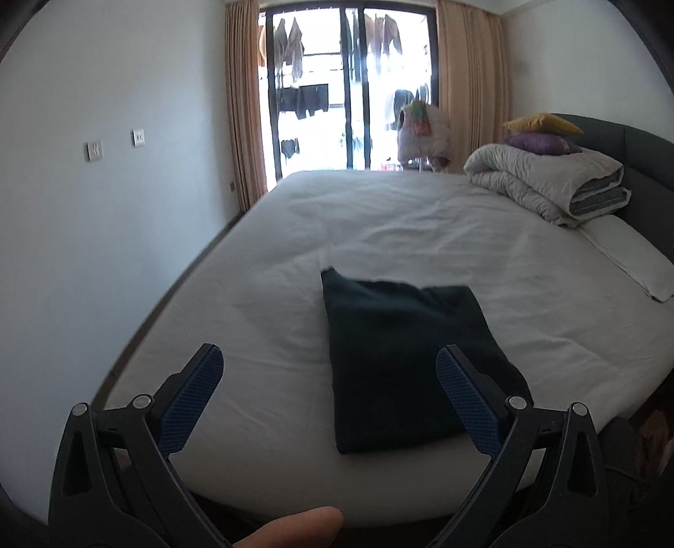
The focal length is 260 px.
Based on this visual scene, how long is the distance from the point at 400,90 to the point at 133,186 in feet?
8.72

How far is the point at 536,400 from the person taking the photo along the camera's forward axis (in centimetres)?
25.2

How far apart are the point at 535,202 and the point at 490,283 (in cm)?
81.9

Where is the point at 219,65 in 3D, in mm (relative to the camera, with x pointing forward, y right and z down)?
(1701, -1079, -1995)

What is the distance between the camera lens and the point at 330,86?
7.373 ft

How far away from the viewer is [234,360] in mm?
362

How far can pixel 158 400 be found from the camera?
69 millimetres

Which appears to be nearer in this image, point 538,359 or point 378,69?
point 538,359

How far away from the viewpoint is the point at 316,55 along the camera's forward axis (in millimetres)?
2055

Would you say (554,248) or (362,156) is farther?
(362,156)

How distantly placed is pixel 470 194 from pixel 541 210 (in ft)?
1.26

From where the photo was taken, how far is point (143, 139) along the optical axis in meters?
1.16

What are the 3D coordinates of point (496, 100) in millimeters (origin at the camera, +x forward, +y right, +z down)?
(2098, 1946, -2064)

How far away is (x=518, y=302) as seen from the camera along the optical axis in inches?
17.37

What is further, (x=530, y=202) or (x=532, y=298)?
(x=530, y=202)

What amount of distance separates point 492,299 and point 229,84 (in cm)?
265.9

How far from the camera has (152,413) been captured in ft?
0.20
